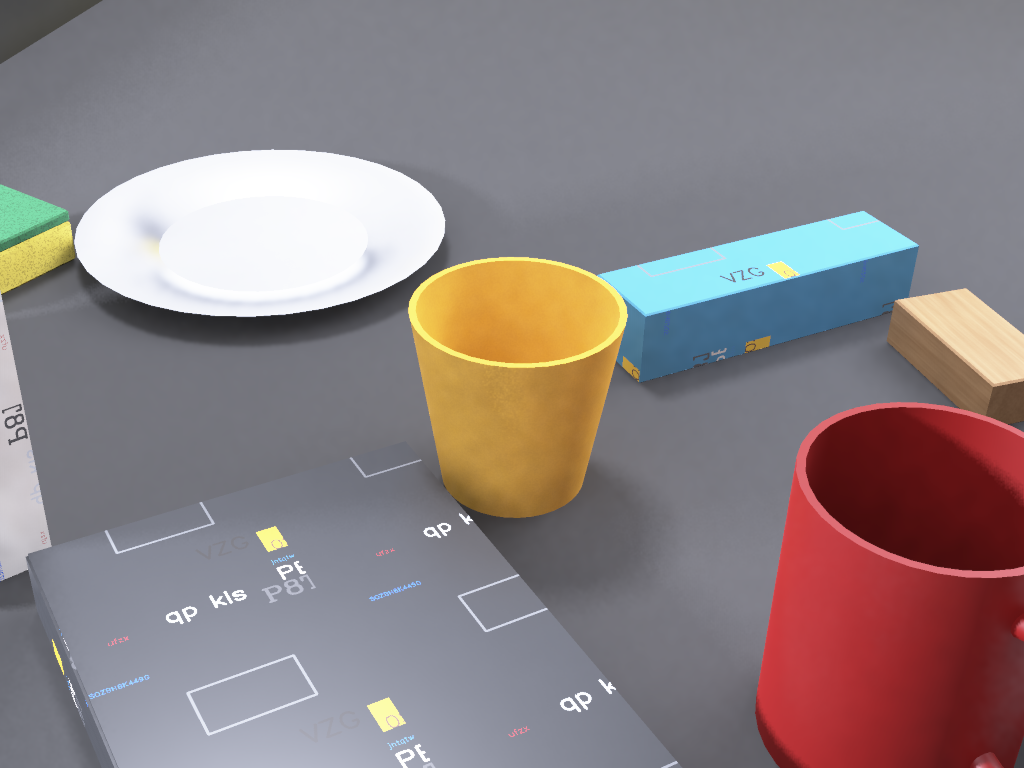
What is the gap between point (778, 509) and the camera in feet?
1.99

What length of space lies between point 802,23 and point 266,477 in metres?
0.71

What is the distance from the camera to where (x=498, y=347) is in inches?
24.73

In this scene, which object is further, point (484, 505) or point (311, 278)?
point (311, 278)

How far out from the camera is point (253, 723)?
459mm

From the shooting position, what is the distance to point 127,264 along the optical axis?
0.75 m

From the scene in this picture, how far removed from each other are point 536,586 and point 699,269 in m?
0.22

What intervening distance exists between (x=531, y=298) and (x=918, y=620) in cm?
25.4

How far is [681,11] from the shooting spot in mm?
1162

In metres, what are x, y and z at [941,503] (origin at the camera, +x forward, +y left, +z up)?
(0.497, -0.152, -0.042)

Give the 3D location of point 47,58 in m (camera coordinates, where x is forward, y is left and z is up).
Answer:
(1.036, 0.343, 0.240)

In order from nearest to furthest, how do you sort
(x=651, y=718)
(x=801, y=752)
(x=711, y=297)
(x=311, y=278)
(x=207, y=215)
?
1. (x=801, y=752)
2. (x=651, y=718)
3. (x=711, y=297)
4. (x=311, y=278)
5. (x=207, y=215)

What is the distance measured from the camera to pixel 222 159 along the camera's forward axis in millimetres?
861

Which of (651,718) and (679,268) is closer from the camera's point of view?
(651,718)

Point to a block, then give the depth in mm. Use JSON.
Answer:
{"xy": [963, 351], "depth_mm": 671}

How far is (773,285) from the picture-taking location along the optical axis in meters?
0.70

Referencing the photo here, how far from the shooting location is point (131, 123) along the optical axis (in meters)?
0.94

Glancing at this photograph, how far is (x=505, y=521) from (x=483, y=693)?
5.15 inches

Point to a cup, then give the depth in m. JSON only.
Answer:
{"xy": [515, 410], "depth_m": 0.555}
